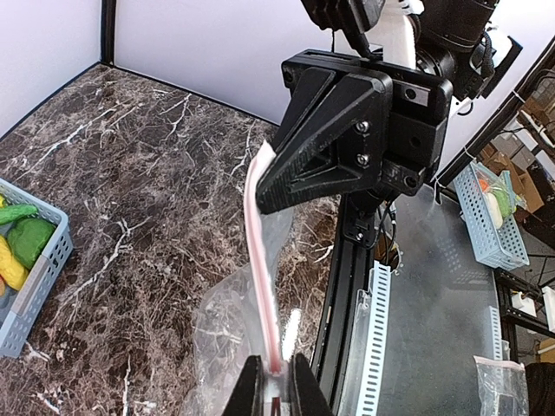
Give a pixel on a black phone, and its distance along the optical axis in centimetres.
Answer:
I can't see the black phone here.
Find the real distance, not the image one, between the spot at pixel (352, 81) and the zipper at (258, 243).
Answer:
8.9 centimeters
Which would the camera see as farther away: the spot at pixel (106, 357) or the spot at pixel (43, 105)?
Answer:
The spot at pixel (43, 105)
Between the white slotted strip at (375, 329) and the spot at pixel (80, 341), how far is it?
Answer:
45.1 centimeters
